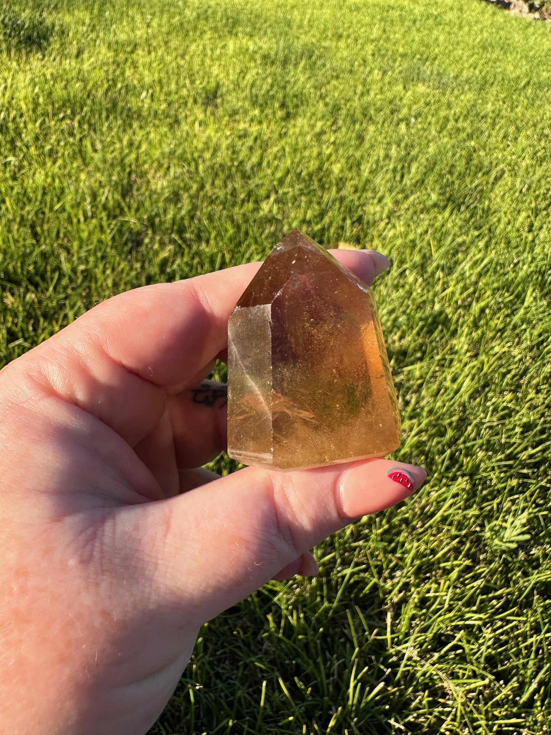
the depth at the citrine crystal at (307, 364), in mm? 210 millimetres
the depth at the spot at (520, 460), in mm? 290 millimetres
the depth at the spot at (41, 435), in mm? 206 millimetres
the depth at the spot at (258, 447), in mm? 214 millimetres
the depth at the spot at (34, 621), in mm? 182 millimetres
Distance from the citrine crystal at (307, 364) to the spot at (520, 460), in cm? 11.5 centimetres
